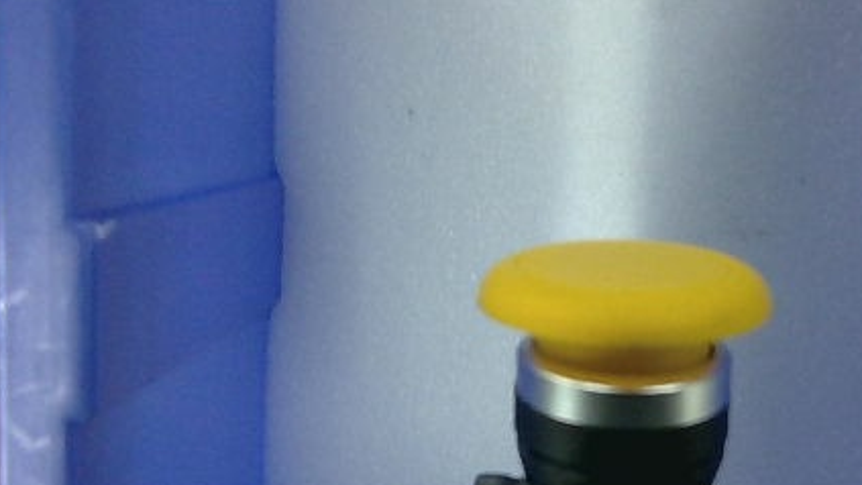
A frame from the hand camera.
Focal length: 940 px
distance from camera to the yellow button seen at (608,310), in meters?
0.127 meters or so.
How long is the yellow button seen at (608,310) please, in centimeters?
Approximately 4.1 centimeters.
